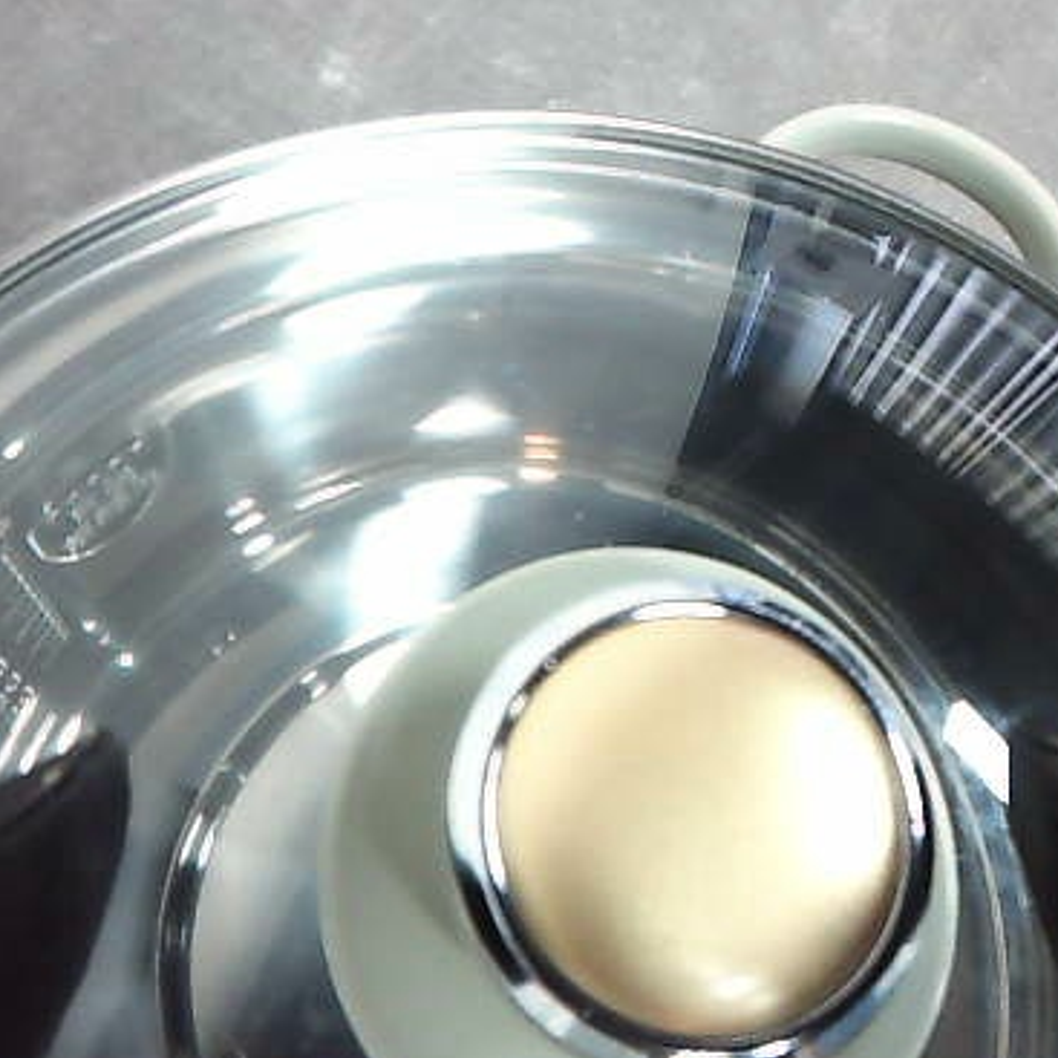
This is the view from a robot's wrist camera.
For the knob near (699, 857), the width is 39 millimetres.
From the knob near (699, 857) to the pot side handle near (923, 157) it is 172 millimetres.
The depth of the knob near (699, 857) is 124 millimetres.
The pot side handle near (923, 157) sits 252 millimetres from the camera.
